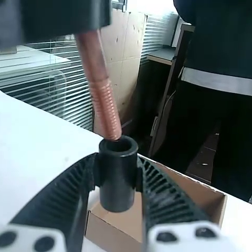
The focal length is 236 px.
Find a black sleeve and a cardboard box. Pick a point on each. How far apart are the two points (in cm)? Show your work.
Black sleeve: pixel (119, 175), depth: about 12.2 cm
Cardboard box: pixel (203, 194), depth: about 37.5 cm
Gap in the image plane: about 15.1 cm
Depth gap = 37.5 - 12.2 = 25.3 cm
Total distance = sqrt(gap in the image plane^2 + depth gap^2) = sqrt(15.1^2 + 25.3^2) = 29.5 cm
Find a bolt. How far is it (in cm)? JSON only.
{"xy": [103, 94], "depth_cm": 10.0}
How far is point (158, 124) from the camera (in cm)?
117.5
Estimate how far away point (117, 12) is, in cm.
106.4
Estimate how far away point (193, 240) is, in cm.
7.3
